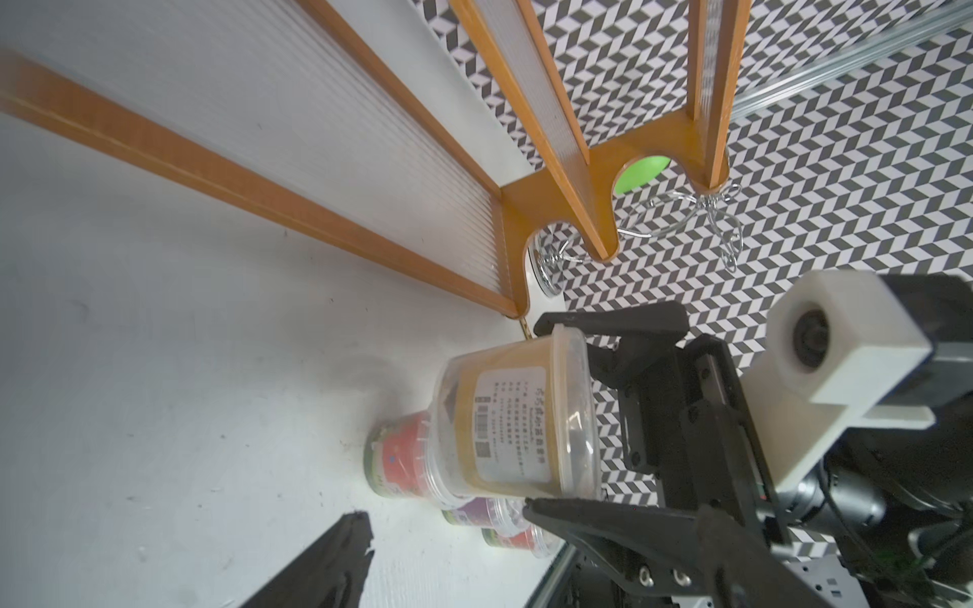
The real width of the container seen at 515,433 is roughly 72 millimeters.
The camera is separated from the lid seen at 569,353 by 145 millimeters.
In camera coordinates, the container seen at 515,433 has a depth of 137 millimeters.
